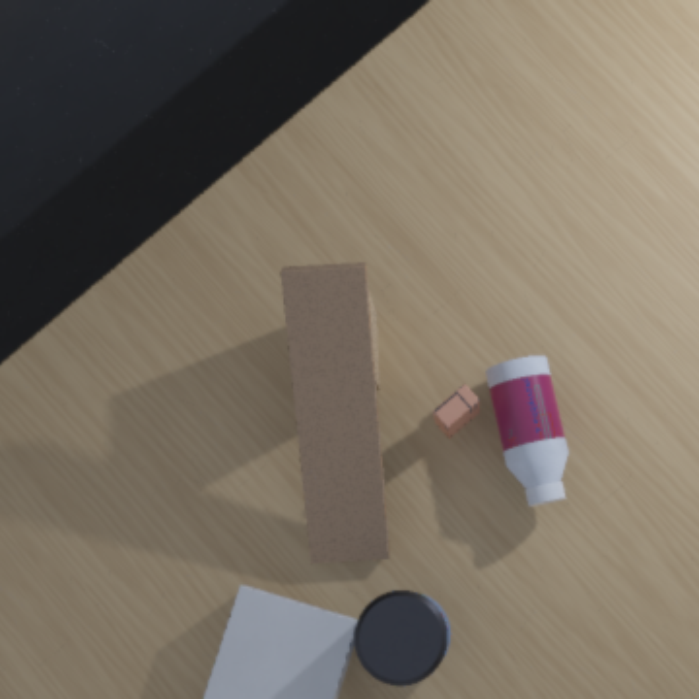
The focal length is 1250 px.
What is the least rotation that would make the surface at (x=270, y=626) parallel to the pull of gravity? 90°
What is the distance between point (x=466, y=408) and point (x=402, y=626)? 17.9 centimetres
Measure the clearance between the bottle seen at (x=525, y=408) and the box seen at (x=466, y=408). 1.1 centimetres
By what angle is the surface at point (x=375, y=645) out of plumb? 90°
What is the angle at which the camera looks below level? 77°
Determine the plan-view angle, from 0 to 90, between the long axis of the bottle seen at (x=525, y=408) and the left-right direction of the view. 79°
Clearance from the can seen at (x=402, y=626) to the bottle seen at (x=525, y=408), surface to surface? 10.4 centimetres
